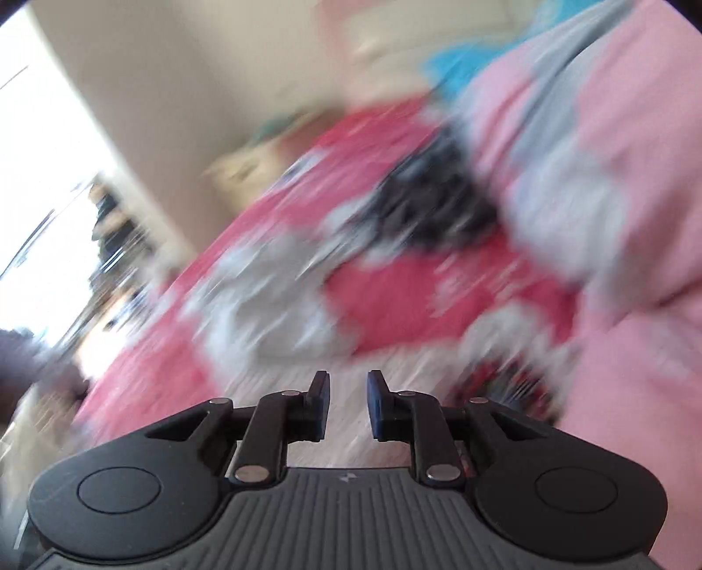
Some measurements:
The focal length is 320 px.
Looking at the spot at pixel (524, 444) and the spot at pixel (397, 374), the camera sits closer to the spot at pixel (524, 444).
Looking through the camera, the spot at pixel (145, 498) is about 4.0 cm away.
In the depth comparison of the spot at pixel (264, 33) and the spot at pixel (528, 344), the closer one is the spot at pixel (528, 344).
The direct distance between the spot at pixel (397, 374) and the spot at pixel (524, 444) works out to 18.9 cm.
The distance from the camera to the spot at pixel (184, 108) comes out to 137.6 cm.
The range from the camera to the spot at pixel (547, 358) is 26.5 cm.
